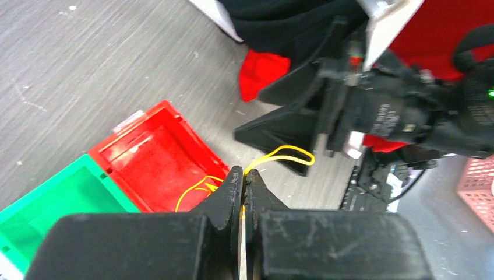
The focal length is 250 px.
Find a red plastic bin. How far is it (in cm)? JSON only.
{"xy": [155, 157], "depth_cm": 40.0}
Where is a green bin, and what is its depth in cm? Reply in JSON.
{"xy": [79, 191], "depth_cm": 35.6}
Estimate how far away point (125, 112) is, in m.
0.404
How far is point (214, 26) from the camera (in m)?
0.501
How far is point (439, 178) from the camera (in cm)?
62.4
